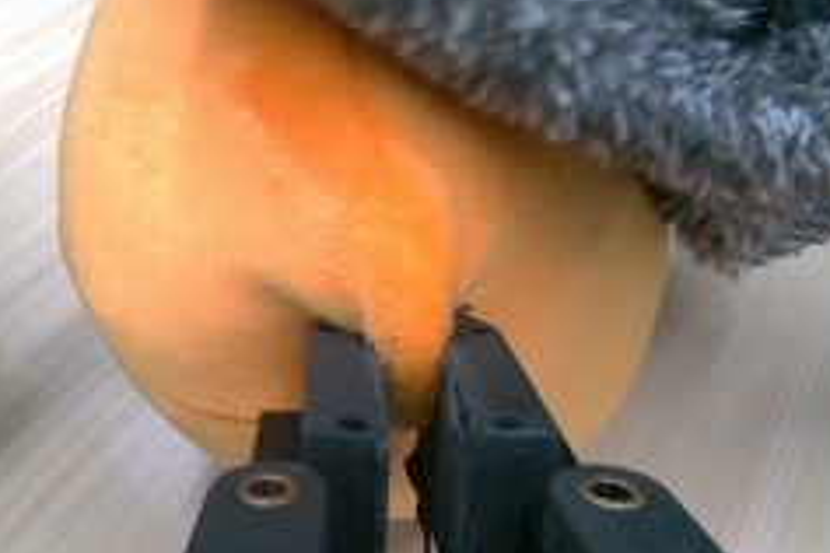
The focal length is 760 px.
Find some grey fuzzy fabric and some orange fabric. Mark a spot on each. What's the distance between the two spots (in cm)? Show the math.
Grey fuzzy fabric: pixel (758, 54), depth: about 10.4 cm
Orange fabric: pixel (292, 194), depth: about 9.3 cm
Gap in the image plane: about 6.7 cm
Depth gap = 10.4 - 9.3 = 1.1 cm
Straight-line distance = sqrt(gap in the image plane^2 + depth gap^2) = sqrt(6.7^2 + 1.1^2) = 6.8 cm
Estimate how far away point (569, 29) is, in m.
0.10
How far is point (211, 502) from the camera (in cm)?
7.0
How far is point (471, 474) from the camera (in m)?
0.08
